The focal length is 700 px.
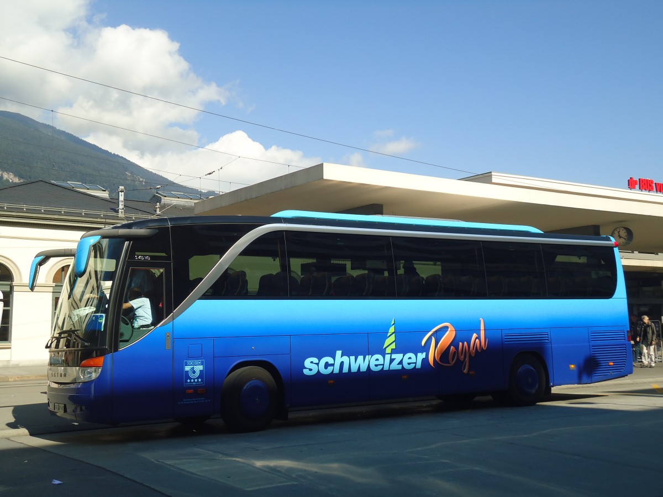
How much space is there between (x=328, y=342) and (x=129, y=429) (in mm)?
3595

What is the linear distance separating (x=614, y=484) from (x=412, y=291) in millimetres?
6048

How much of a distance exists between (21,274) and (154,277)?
70.4 ft

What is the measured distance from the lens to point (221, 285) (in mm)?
10641

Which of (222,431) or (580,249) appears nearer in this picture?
(222,431)

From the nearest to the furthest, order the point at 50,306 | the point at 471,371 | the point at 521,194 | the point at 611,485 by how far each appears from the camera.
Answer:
the point at 611,485
the point at 471,371
the point at 521,194
the point at 50,306

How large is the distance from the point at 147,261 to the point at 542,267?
8312 millimetres

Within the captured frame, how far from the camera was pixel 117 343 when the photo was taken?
32.2 ft

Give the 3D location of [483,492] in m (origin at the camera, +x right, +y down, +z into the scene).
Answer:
(1.45, 2.32, 6.65)

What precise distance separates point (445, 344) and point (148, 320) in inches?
221

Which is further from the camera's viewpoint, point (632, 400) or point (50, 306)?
point (50, 306)

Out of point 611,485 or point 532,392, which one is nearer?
point 611,485

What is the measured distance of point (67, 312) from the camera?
34.3 feet

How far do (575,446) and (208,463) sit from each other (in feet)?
15.5

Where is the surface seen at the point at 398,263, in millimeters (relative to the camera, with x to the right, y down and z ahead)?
(1209, 264, 12602)

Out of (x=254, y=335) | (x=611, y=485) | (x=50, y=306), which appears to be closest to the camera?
(x=611, y=485)

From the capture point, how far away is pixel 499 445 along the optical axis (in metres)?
9.15

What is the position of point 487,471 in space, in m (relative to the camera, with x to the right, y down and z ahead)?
(1.68, 2.40, 7.52)

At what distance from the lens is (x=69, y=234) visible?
3125 cm

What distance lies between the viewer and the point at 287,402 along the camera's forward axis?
11.1m

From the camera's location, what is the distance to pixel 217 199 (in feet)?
80.3

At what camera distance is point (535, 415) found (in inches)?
492

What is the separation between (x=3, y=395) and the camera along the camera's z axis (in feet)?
55.6
